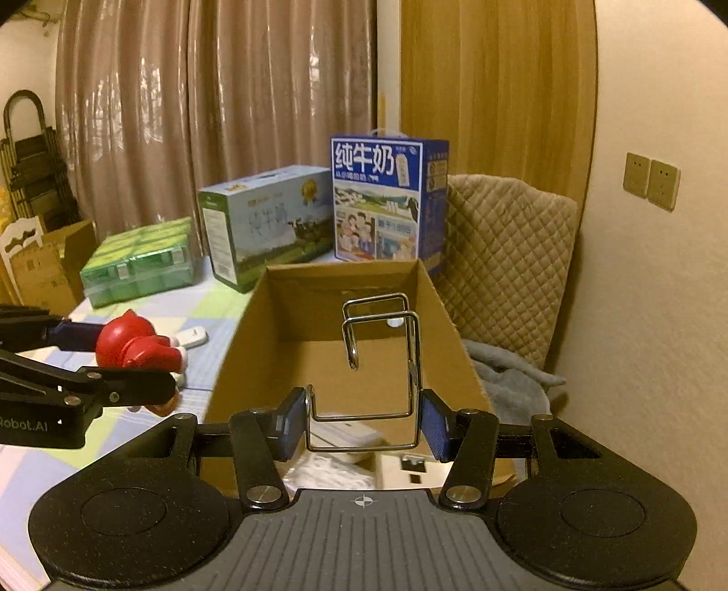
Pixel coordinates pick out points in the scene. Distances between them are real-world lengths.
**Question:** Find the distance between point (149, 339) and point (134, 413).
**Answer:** 32.3 cm or so.

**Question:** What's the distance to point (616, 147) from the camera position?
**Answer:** Maybe 55.6 cm.

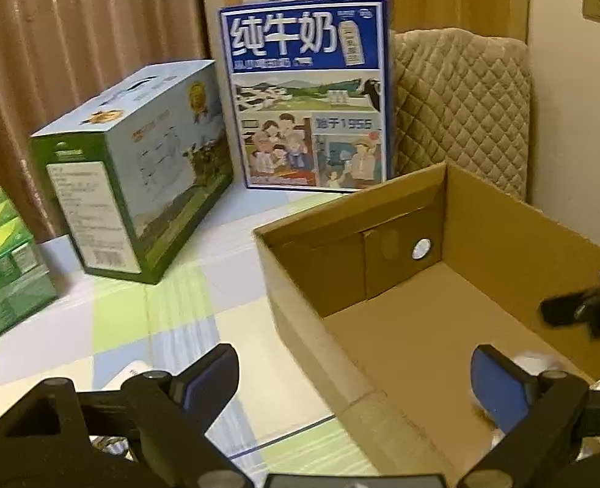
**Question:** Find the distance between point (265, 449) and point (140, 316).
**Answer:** 22.9 cm or so.

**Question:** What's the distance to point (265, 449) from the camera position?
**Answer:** Maybe 35.0 cm.

